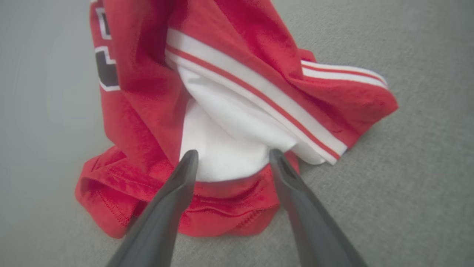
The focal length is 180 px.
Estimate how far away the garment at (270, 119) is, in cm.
11.1
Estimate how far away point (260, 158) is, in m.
0.104
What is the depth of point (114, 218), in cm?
12.7
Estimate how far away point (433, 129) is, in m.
0.114
